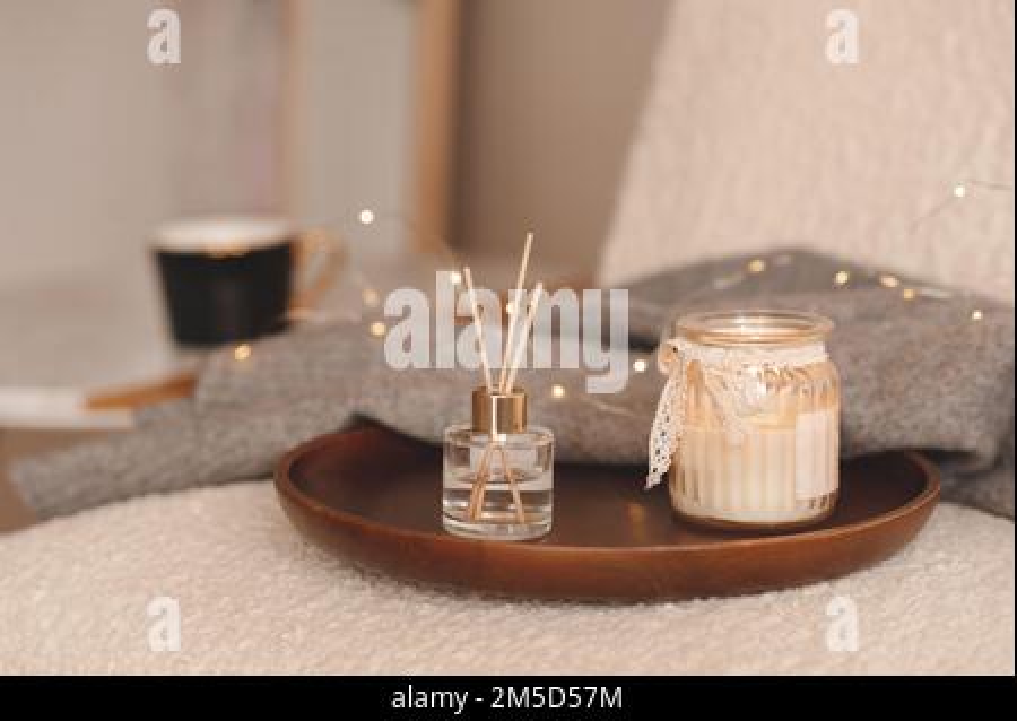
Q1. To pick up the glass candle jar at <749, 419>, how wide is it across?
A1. About 3 inches

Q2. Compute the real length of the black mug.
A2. About 5 inches

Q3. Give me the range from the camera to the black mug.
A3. About 70 inches

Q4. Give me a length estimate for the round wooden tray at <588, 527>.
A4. About 11 inches

